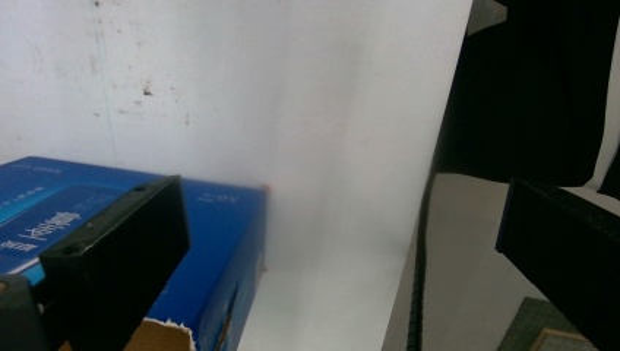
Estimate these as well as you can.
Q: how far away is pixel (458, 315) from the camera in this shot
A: 112.6 centimetres.
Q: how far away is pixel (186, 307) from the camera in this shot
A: 16.6 centimetres.
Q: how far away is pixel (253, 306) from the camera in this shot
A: 36.1 centimetres.
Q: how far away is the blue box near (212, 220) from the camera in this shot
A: 24.7 centimetres.
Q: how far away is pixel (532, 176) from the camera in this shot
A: 40.3 centimetres.
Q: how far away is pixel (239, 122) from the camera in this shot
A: 28.3 centimetres.
